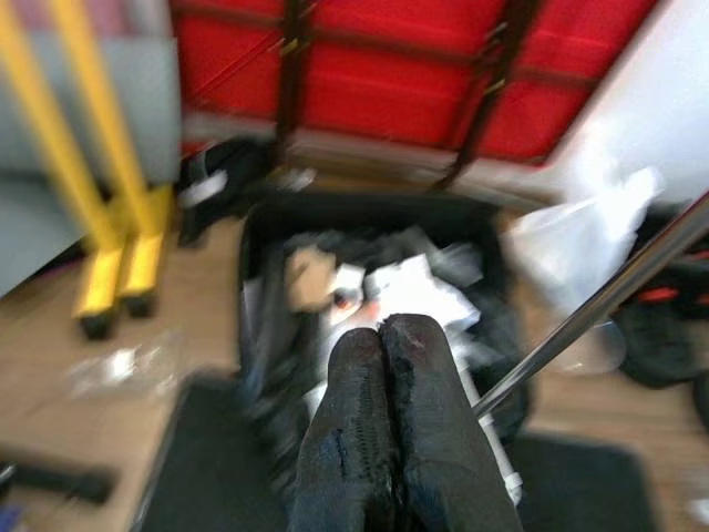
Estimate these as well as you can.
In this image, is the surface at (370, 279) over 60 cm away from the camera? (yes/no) Yes.
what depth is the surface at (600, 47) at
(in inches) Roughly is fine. 33 in.
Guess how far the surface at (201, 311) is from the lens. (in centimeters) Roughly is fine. 92 cm.
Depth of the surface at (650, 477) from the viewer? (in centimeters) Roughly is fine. 90 cm.
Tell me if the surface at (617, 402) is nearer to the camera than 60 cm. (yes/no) No.
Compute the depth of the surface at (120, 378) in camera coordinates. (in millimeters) 787 mm.
